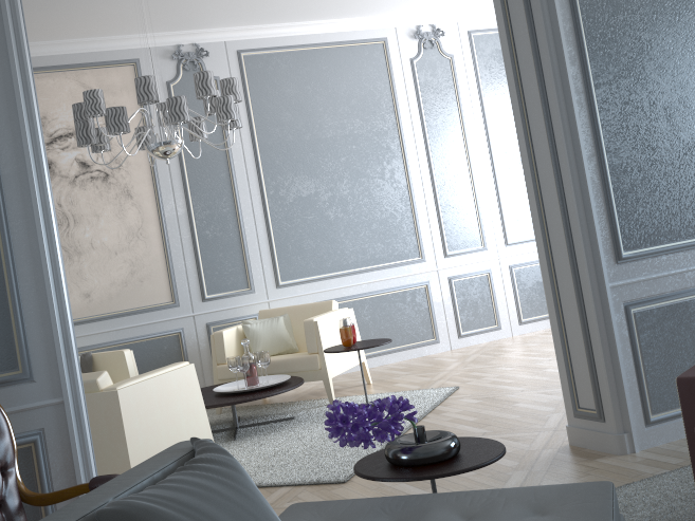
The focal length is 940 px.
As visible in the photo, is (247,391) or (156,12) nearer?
(247,391)

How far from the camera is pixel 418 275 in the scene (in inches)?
299

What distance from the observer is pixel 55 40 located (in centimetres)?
643

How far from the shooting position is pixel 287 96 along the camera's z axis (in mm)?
7206

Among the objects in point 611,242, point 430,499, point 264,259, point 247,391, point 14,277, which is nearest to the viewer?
point 430,499

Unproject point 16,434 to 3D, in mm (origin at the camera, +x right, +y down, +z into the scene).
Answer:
(-1028, 543, 2874)

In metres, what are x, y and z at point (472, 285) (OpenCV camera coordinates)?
(1.02, 0.20, 7.79)

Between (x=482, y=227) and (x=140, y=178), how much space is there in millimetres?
2873

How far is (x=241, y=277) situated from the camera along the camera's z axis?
6.99m

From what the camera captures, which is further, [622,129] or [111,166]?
[111,166]

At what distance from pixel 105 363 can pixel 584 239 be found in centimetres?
341

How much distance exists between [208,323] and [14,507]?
422 centimetres

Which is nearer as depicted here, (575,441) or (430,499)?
(430,499)

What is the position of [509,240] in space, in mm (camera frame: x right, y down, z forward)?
(1347, -171, 7955)

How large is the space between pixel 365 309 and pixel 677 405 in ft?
12.1

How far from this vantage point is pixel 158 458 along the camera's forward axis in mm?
1695

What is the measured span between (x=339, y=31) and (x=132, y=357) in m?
3.12

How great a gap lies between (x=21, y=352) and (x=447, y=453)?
1344mm

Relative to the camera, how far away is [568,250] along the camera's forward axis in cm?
386

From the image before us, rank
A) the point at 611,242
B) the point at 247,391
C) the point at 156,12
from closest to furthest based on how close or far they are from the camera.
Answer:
1. the point at 611,242
2. the point at 247,391
3. the point at 156,12

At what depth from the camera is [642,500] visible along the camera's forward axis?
10.4ft

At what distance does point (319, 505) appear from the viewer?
7.76ft

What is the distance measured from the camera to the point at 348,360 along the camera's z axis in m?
6.30
